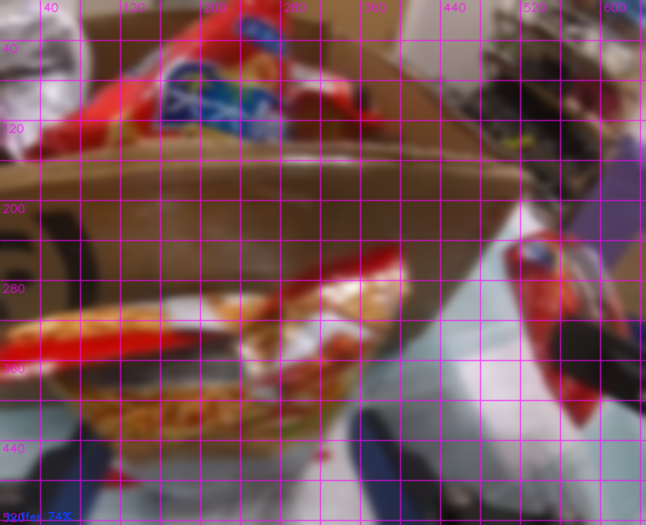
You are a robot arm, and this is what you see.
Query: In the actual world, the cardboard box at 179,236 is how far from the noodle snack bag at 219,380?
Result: They're about 4.3 cm apart.
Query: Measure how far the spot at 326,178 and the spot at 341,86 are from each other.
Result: Around 10.5 cm.
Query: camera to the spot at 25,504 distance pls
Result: I'd estimate 5.1 cm.
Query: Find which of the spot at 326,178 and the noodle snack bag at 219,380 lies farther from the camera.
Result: The spot at 326,178, by depth.
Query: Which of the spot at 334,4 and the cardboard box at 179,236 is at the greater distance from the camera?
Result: That would be the spot at 334,4.
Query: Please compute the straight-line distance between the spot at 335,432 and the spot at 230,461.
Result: I'd say 10.8 cm.
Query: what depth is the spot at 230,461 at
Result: Estimated at 10.4 cm.
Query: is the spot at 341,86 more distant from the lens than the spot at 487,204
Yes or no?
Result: Yes.
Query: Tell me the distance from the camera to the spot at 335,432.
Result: Roughly 20.2 cm from the viewpoint.
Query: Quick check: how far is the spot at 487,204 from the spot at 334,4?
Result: Roughly 313.8 cm.
